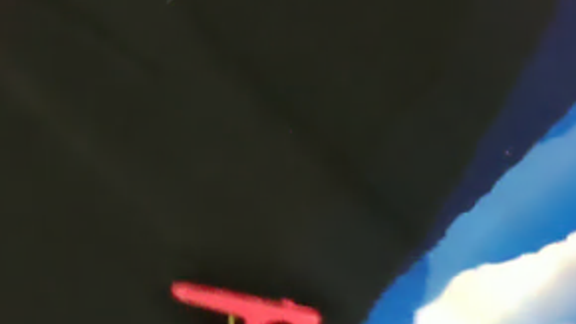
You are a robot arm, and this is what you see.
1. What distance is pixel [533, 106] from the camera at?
34.9cm
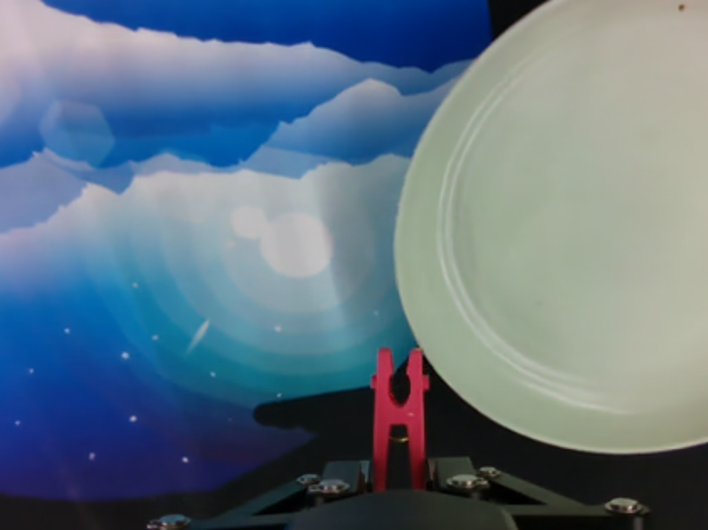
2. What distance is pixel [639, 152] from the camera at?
28.6cm
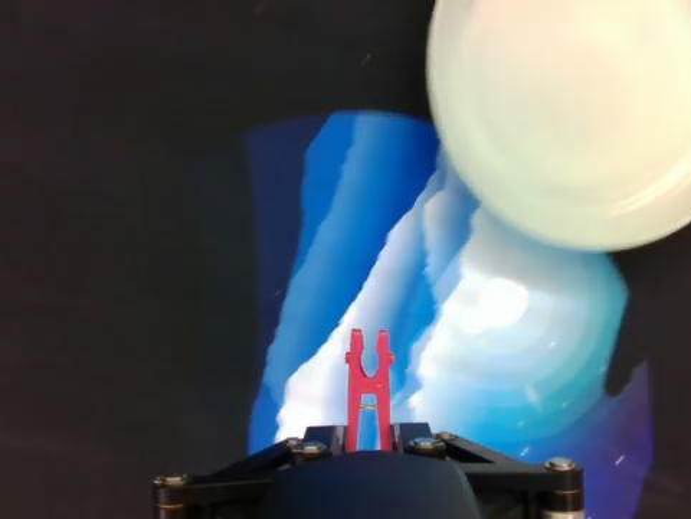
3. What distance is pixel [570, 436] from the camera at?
39.7cm
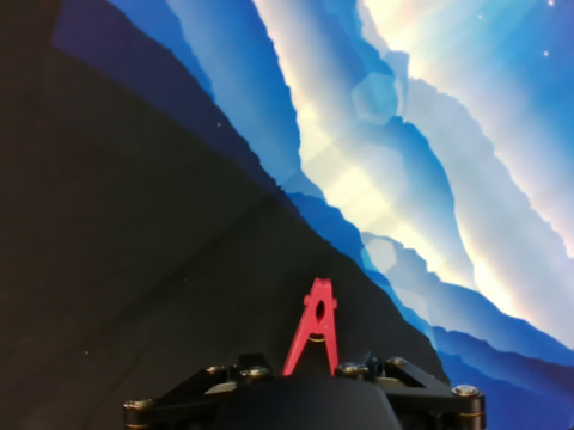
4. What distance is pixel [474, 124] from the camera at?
27.9cm
